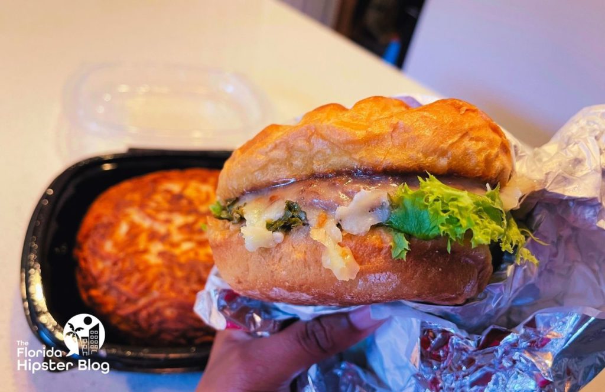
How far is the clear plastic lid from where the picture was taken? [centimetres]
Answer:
53.2
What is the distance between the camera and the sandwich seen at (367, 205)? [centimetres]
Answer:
23.4
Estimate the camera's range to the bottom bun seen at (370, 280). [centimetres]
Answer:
23.3
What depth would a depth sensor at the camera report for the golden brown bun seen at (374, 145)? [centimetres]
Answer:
23.6
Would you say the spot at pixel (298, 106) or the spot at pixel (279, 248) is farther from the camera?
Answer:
spot at pixel (298, 106)
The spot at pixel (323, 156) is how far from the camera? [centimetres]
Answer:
24.4
